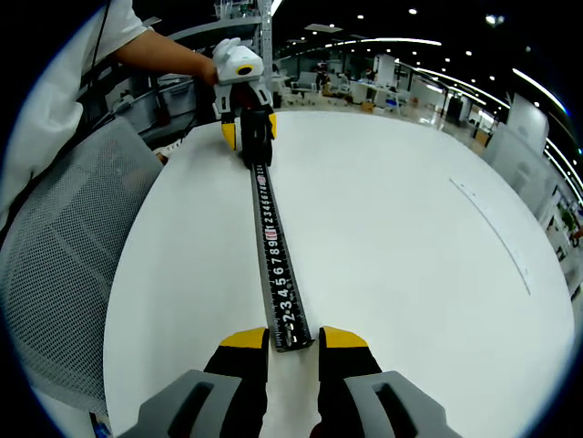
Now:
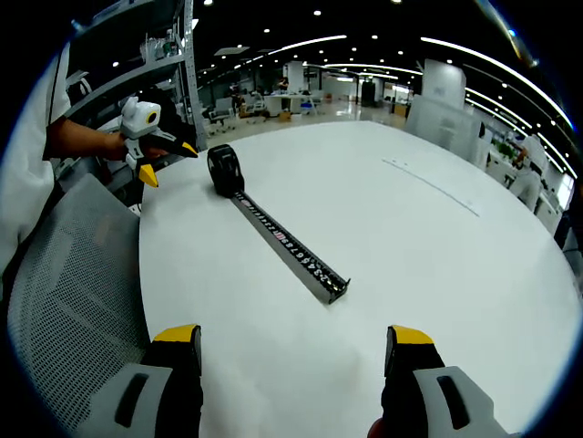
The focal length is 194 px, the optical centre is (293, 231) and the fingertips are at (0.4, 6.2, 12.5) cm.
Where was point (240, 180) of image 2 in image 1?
[268, 152]
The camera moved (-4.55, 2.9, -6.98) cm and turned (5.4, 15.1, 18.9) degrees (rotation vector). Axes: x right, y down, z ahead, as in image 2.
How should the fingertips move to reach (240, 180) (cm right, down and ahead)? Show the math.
Match in image 1: (268, 152)
Lens distortion: small
With the camera's turn undone = (268, 152) rotated by (-5.4, -15.1, -18.9) degrees = (192, 188)
Disparity in x = 192 - 240 = -48 px
Pixels from centre = 192 - 293 = -101 px
Depth = (focal length * move right - pixels from centre * move ahead) / disparity = (194 * (-4.55) - (-101) * (-6.98)) / (-48) = (-882.7 - 704.98) / (-48) = -1587.68 / (-48) = 33.1 cm
Right of the camera ~ -9.6 cm
Down from the camera ~ -9.3 cm
Offset = (right, down, depth) - fingertips = (-9.6, -9.3, 33.1) - (0.4, 6.2, 12.5) = (-10.0, -15.5, 20.6) cm
Is that point where the fingertips would close? no
